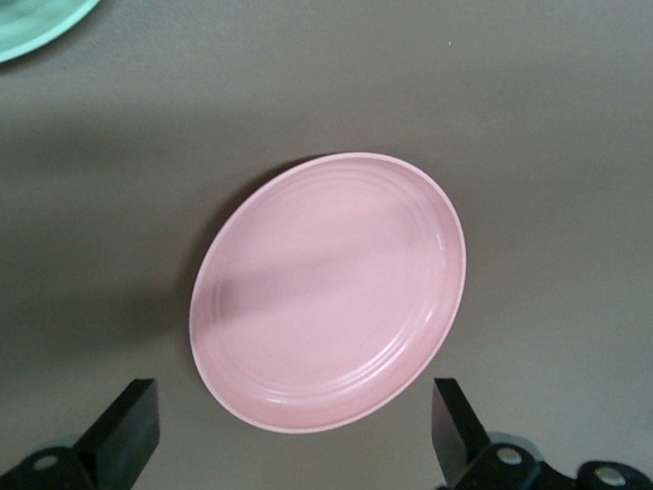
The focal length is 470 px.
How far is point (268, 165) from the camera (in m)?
0.28
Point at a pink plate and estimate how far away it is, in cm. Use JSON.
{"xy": [328, 292], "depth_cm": 32.5}
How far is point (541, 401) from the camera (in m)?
0.48
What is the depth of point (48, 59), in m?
0.22
